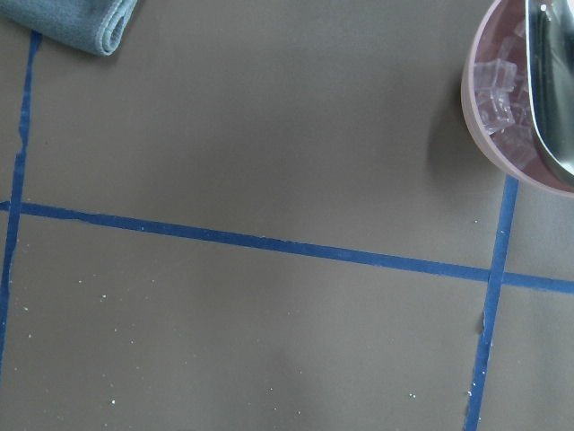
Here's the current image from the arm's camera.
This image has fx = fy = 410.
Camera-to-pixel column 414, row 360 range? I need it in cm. Depth: 33.3 cm.
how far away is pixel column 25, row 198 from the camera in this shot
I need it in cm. Close to 35.0 cm.
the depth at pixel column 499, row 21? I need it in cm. I'd estimate 26.7 cm.
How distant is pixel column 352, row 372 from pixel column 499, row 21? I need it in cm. Around 27.4 cm.
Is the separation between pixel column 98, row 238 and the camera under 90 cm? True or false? true
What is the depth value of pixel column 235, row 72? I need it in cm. Looks like 33.5 cm.
